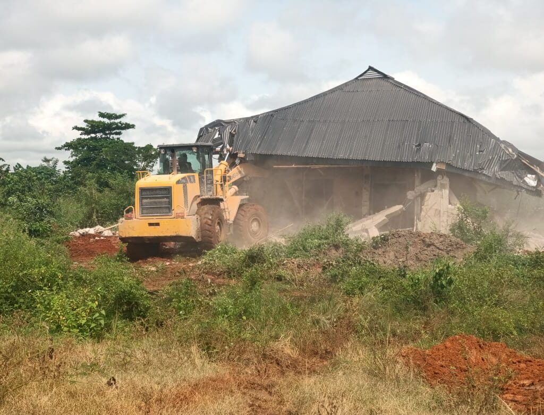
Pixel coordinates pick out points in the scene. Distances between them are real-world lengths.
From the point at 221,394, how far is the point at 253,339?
186 cm

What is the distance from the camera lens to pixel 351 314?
8.65 metres

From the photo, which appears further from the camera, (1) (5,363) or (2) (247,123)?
(2) (247,123)

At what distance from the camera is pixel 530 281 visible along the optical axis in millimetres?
10523

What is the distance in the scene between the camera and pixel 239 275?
12164mm

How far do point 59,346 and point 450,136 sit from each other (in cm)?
1469

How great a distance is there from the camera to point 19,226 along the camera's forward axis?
1503 cm

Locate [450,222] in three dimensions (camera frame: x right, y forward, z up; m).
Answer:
(5.11, 18.17, -0.42)

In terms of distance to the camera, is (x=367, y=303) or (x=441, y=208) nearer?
(x=367, y=303)

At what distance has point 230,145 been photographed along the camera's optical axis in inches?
797

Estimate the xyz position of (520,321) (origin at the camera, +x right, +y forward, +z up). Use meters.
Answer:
(3.28, 8.36, -1.50)

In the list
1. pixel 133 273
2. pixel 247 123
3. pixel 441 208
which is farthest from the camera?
pixel 247 123

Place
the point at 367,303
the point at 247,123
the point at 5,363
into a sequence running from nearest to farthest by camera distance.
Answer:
the point at 5,363 < the point at 367,303 < the point at 247,123

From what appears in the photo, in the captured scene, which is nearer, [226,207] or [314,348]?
[314,348]

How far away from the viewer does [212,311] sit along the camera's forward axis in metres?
8.80

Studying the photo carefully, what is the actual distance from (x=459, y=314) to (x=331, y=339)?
2.07m

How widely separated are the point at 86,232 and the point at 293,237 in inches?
280

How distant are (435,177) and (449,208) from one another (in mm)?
1338

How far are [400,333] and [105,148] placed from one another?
28089mm

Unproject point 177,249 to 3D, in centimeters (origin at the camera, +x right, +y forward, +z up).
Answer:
(-242, 1625, -108)

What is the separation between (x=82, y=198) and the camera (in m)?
23.5

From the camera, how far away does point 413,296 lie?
9391mm

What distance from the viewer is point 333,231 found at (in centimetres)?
1493
